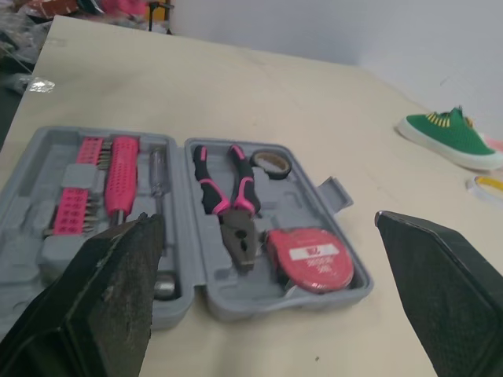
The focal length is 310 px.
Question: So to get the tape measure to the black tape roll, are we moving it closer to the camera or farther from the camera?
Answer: farther

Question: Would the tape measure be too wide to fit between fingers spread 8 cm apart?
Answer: no

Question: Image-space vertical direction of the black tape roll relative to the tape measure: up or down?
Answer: up

